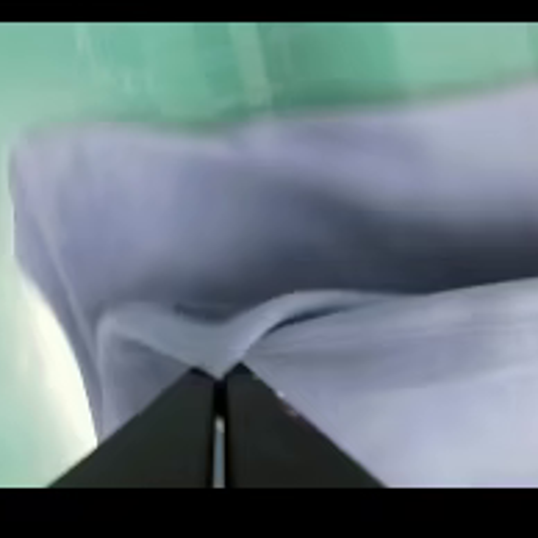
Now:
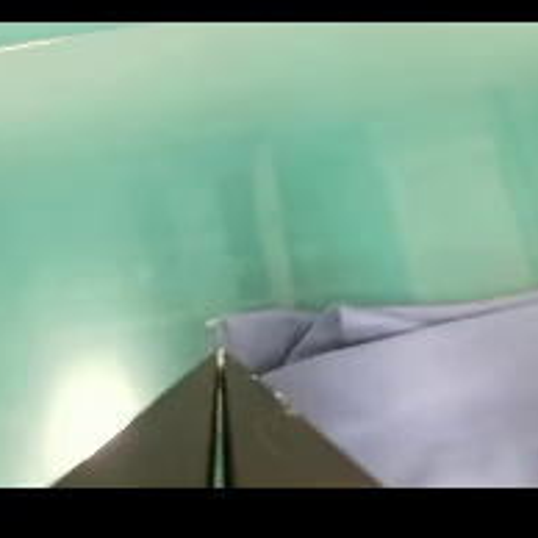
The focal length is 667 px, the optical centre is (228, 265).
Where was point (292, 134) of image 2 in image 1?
out of view
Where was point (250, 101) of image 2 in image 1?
out of view
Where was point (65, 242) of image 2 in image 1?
out of view
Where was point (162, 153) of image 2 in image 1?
out of view
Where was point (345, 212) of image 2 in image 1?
out of view
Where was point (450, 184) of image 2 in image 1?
out of view
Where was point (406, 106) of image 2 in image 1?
out of view
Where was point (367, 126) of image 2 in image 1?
out of view
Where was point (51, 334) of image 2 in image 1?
out of view
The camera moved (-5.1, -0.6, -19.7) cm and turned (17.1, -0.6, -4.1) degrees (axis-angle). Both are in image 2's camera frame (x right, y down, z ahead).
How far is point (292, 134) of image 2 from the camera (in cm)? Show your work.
Match in image 1: out of view, so can't triangulate
Depth by eye ≈ 48.9 cm
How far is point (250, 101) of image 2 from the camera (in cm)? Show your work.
Match in image 1: out of view, so can't triangulate
Depth by eye ≈ 49.5 cm
